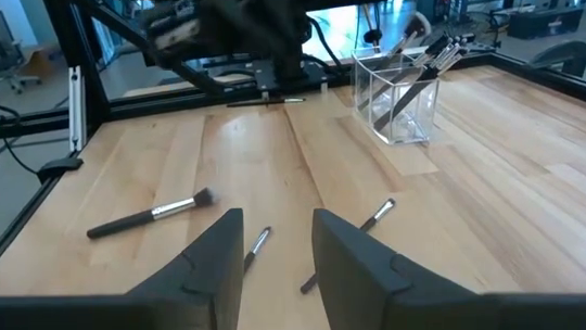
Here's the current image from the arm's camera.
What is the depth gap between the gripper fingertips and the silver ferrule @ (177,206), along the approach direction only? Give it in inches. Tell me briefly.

Roughly 9.5 in ahead of the tips.

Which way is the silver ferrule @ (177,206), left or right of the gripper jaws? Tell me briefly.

I'm going with left.

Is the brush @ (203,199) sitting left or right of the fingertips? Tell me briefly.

My answer: left.

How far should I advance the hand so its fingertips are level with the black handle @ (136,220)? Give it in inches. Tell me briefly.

About 8.9 in along the axis.

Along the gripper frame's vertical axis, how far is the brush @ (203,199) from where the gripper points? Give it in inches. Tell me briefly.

The gripper should go 4.5 in down.

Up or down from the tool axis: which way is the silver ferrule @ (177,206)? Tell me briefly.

It's down in the gripper's frame.

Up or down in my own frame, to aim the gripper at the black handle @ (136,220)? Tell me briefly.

Move the gripper down.

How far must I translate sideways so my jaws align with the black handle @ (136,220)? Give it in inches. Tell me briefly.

Maybe 5.0 in left.

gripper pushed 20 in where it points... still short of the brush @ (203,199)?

no

